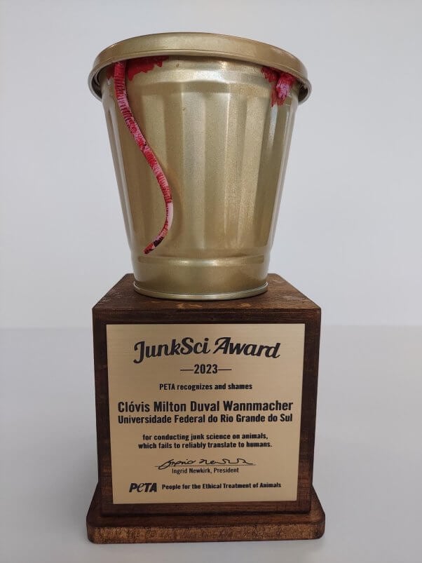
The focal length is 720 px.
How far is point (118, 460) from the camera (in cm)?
39.6
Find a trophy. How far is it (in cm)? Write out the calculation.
Position in the image: (202, 299)
Endpoints: (195, 33), (206, 538)
Apparent size = √((206 - 195)² + (538 - 33)²) = 505 px
Actual size ≈ 27.5 cm
Depth = focal length × actual size / apparent size = 720 × 27.5 / 505 = 39.2 cm
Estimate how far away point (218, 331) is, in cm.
38.8
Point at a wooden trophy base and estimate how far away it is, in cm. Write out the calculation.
Position in the image: (205, 417)
Endpoints: (196, 539), (213, 301)
Apparent size = √((213 - 196)² + (539 - 301)²) = 239 px
Actual size ≈ 13.0 cm
Depth = focal length × actual size / apparent size = 720 × 13.0 / 239 = 39.2 cm
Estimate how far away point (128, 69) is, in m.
0.380
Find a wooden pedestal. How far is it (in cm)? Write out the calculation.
Position in the image: (209, 512)
Endpoints: (198, 539), (213, 301)
Apparent size = √((213 - 198)² + (539 - 301)²) = 238 px
Actual size ≈ 13.0 cm
Depth = focal length × actual size / apparent size = 720 × 13.0 / 238 = 39.3 cm
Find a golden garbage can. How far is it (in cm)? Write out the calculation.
Position in the image: (198, 157)
Endpoints: (194, 33), (205, 298)
Apparent size = √((205 - 194)² + (298 - 33)²) = 265 px
Actual size ≈ 14.2 cm
Depth = focal length × actual size / apparent size = 720 × 14.2 / 265 = 38.6 cm
